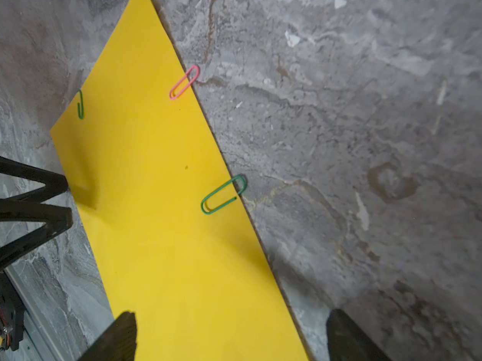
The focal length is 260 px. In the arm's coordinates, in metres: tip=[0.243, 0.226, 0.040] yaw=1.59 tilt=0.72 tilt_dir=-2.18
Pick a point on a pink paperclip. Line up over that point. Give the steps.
Pink paperclip: at (184, 82)
Where the gripper would land: (271, 294)
Error right in the picture: about -0.053 m
Error up in the picture: about 0.097 m
Picture right, in the arm's axes = (cos(yaw), sin(yaw)) = (cos(1.59), sin(1.59)) = (-0.019, 1.000)
Picture up, in the arm's axes = (-sin(yaw), cos(yaw)) = (-1.000, -0.019)
Move = error right * picture right + error up * picture up = -0.053 * (-0.019, 1.000) + 0.097 * (-1.000, -0.019) = (-0.096, -0.055) m
New position = tip + move = (0.243, 0.226) + (-0.096, -0.055) = (0.147, 0.171) m
Length of the move = sqrt((-0.096)^2 + (-0.055)^2) = 0.111 m
Already lined up (within 0.02 m)? 0.111 >= 0.02, so no
